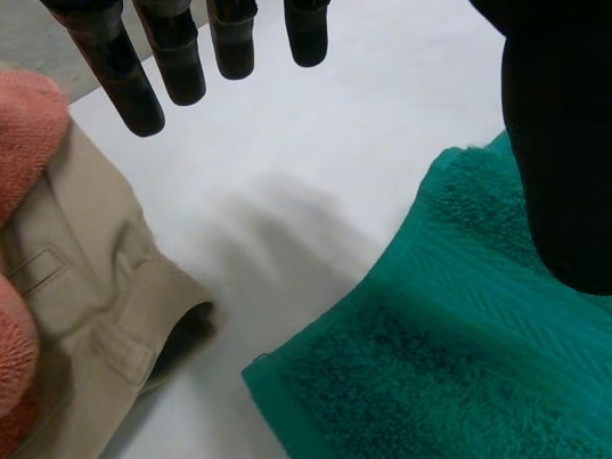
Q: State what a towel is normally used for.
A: A towel is normally used for drying the body, hands or other wet things.
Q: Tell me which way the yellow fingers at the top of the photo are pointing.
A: The fingers at the top are black, not yellow, and they point downward.
Q: From where this photo was taken, how far away is the cloth at (491, 391)? Use cm.
A: 12.9 cm
Q: Is the separation between pixel (431, 123) and the camera under 10 cm?
A: no
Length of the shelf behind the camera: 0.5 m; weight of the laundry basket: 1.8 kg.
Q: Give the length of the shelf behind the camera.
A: 0.5 m
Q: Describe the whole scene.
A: Several pieces of fabric lie on a white surface, with a teal terry towel on the right and a tan garment and a coral-coloured cloth on the left. Black robotic fingers reach in from the top of the view and cast a soft shadow on the surface.
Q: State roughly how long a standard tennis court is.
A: A standard tennis court is about 23.8 metres long.
Q: What depth would a depth sensor at the camera report for pixel (59, 207)? Use cm.
A: 23.0 cm
Q: Compared with the tan garment at (57, 334), is pixel (419, 433) closer to the camera?
A: yes
